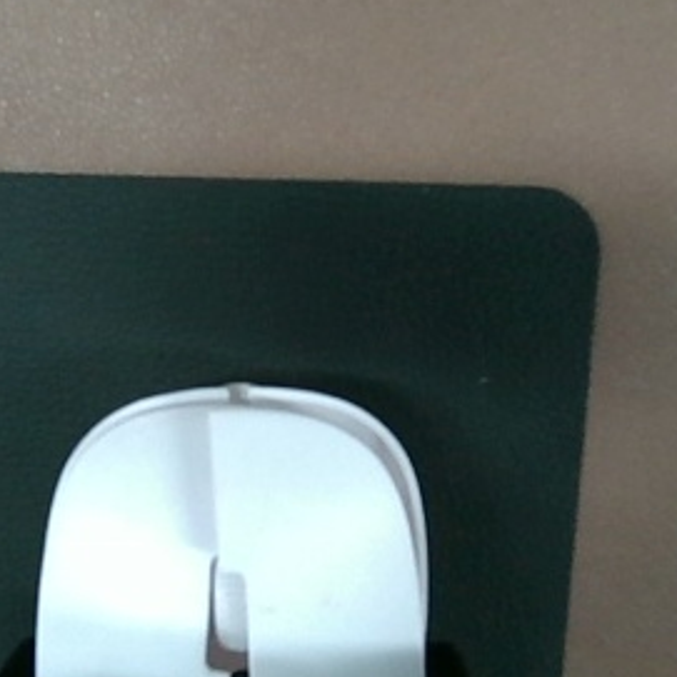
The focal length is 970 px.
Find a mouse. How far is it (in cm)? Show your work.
Position in the image: (231, 660)
Opposite edges: (36, 664), (423, 664)
Span in pixels = 423 − 36 = 387 px
Actual span ≈ 5.4 cm
Depth = focal length × actual span ÷ span in pixels = 970 × 5.4 ÷ 387 = 13.5 cm
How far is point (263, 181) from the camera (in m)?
0.156
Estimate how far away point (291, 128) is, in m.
0.155
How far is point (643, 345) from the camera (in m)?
0.161
